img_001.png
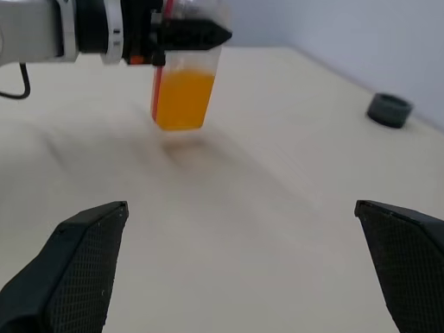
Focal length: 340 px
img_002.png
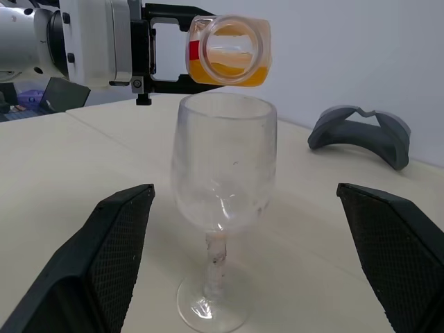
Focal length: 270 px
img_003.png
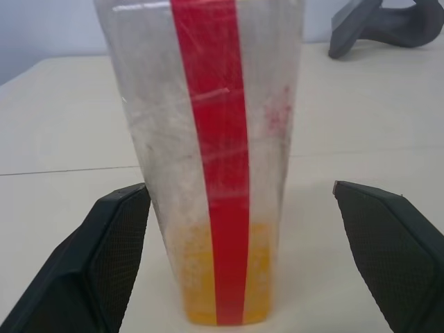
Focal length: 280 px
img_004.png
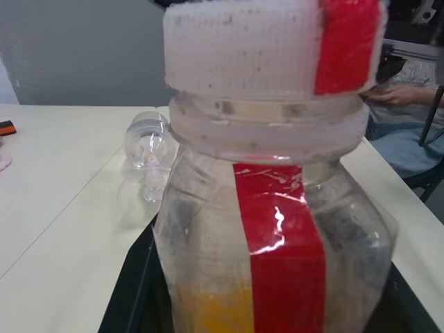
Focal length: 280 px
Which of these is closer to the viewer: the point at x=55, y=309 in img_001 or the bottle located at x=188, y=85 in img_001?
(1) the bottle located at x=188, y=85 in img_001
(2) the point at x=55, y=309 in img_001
2

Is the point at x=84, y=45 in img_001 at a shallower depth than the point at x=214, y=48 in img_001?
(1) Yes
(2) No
1

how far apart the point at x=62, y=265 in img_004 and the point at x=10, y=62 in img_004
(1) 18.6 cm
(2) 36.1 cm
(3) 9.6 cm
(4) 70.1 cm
4

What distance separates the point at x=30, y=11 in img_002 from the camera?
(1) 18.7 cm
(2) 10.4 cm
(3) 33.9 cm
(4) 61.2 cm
1

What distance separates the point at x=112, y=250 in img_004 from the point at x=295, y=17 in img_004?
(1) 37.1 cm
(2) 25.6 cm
2

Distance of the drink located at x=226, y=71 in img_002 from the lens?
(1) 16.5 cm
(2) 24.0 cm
1

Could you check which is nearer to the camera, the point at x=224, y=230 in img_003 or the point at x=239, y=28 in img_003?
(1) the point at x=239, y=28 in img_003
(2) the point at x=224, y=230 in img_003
1

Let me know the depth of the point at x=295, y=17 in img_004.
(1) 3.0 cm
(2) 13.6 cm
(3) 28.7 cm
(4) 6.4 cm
4

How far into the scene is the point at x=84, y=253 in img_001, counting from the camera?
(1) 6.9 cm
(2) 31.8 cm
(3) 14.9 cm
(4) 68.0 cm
1

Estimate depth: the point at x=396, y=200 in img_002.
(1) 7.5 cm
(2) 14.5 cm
1

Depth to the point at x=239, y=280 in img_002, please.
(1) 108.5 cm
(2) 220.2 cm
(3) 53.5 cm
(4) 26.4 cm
4

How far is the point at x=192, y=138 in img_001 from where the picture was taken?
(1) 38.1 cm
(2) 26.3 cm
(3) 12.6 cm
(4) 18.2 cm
1

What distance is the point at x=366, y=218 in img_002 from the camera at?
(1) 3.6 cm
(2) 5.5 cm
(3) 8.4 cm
3

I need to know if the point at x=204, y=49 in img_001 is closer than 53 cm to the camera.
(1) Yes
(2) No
1

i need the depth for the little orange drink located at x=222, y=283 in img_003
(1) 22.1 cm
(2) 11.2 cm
2

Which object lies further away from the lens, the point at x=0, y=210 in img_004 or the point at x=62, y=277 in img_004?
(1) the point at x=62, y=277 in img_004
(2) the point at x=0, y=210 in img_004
2

